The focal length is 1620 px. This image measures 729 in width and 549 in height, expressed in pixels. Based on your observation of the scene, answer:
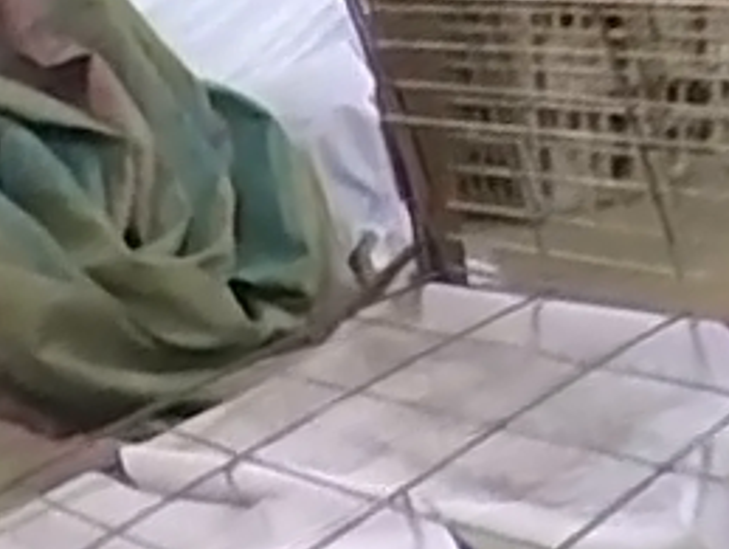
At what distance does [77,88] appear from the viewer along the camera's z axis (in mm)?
1373

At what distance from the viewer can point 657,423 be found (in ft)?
3.091

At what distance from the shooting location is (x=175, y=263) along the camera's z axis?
130.9cm

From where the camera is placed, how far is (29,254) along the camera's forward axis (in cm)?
122.6

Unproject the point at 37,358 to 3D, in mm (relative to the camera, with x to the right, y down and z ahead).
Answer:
(-235, 61, 1154)

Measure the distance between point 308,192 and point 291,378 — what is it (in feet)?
1.524

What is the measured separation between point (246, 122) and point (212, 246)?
0.153 meters

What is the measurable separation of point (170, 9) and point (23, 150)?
390 millimetres

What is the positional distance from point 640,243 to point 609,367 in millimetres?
82

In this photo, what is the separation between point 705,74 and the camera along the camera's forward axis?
1.929 metres

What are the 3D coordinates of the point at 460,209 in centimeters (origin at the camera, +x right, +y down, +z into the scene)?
(6.8, -4.7, 118.1)

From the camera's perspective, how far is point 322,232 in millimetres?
1434

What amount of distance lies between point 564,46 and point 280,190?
19.40 inches

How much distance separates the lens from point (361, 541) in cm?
84.7

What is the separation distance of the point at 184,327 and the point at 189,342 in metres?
0.016

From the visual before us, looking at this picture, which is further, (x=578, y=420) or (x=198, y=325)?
(x=198, y=325)

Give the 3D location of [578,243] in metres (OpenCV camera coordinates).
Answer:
(0.137, -0.020, 1.067)

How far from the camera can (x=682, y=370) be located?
986 millimetres

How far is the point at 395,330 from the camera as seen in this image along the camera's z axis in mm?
1136
